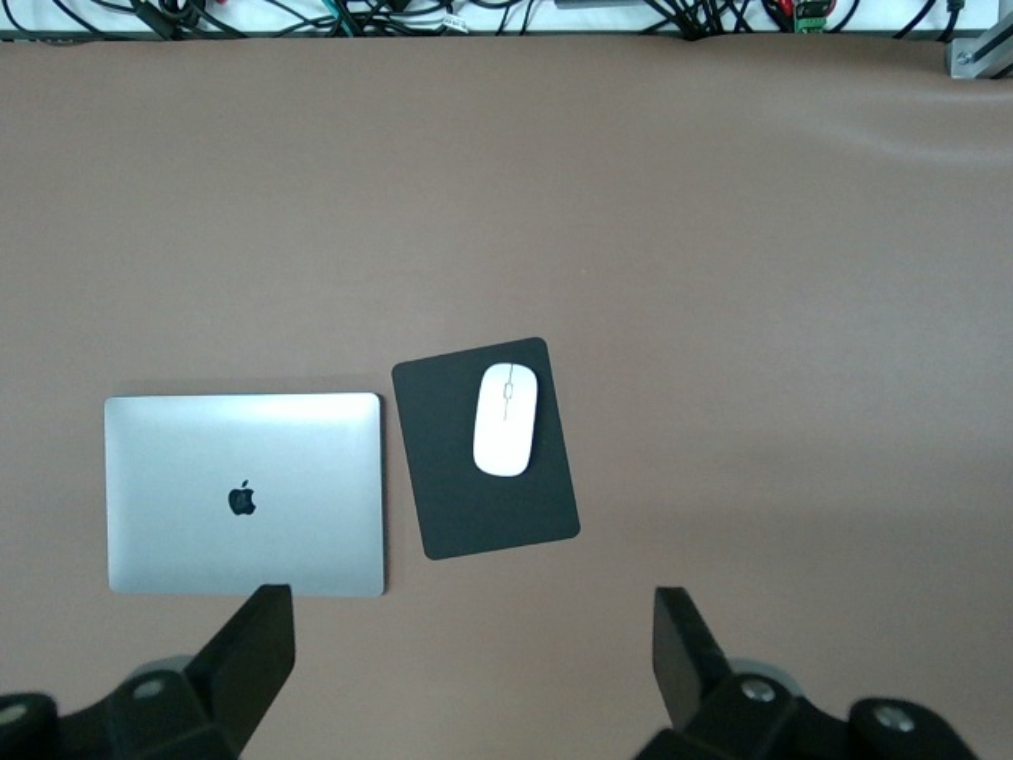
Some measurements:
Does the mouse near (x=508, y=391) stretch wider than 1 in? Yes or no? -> Yes.
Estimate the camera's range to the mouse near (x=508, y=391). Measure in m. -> About 0.615 m.
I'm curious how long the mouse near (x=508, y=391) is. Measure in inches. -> About 4.5 in.
